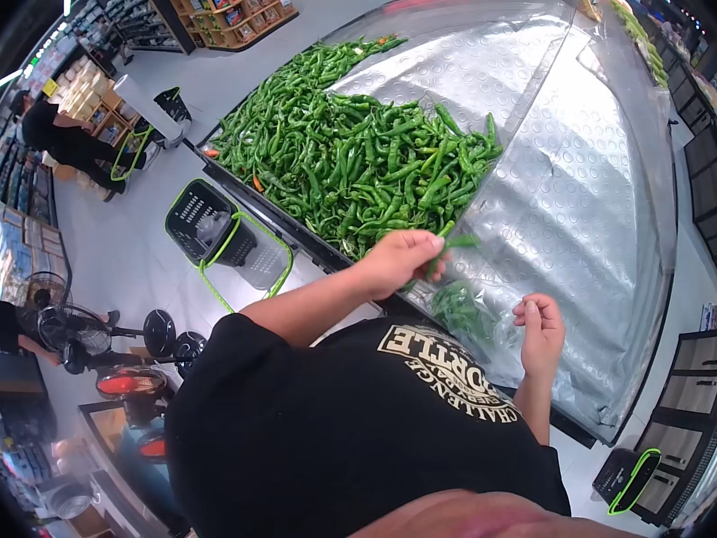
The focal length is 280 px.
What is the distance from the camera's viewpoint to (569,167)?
0.415m

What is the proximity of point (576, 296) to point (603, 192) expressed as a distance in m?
0.237

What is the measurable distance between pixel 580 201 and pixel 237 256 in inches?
62.41

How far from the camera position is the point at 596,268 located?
43.0 centimetres

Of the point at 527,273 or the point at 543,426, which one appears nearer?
the point at 543,426

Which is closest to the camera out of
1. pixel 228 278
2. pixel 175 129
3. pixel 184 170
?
pixel 175 129

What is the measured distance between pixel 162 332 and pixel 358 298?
1.869m

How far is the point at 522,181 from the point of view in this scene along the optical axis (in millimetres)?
467

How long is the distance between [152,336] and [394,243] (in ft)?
6.642

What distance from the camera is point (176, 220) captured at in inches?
53.27

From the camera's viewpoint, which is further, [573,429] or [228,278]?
[228,278]

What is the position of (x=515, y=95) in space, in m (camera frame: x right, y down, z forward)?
(0.326, -0.360, 0.422)

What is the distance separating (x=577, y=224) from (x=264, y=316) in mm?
610

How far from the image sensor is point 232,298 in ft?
5.179

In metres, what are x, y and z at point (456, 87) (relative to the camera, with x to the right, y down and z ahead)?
(0.207, -0.383, 0.465)

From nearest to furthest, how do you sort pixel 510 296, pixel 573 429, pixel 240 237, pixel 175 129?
pixel 510 296 → pixel 573 429 → pixel 175 129 → pixel 240 237

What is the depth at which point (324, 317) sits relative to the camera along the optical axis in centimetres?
35.2

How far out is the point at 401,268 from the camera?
1.115ft

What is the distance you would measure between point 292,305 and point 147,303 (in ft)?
6.537

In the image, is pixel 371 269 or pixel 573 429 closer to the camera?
pixel 371 269

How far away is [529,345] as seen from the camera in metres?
0.315

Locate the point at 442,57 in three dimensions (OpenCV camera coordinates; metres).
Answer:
(0.182, -0.464, 0.454)

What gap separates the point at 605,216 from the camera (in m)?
0.404
